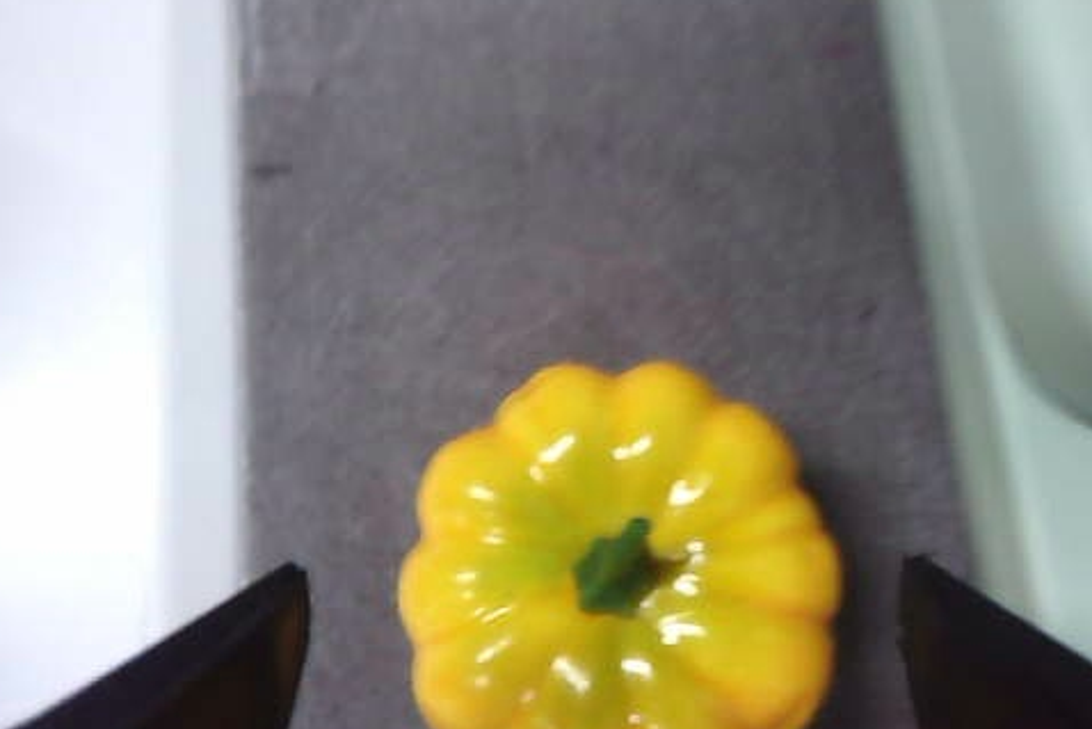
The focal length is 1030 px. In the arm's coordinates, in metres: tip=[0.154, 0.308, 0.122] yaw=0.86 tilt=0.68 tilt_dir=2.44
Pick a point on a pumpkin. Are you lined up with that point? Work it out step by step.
Pumpkin: at (622, 586)
Spot straight below the gripper: (607, 615)
Offset right in the picture: about 0.002 m
Offset up in the picture: about 0.005 m
Picture right, in the arm's axes = (cos(yaw), sin(yaw)) = (cos(0.86), sin(0.86)) = (0.652, 0.758)
Picture up, in the arm's axes = (-sin(yaw), cos(yaw)) = (-0.758, 0.652)
Move = offset right * picture right + offset up * picture up = 0.002 * (0.652, 0.758) + 0.005 * (-0.758, 0.652) = (-0.002, 0.005) m
New position = tip + move = (0.154, 0.308) + (-0.002, 0.005) = (0.152, 0.313) m
Length of the move = sqrt((-0.002)^2 + 0.005^2) = 0.005 m
Lined up (within 0.02 m)? 0.005 < 0.02, so yes
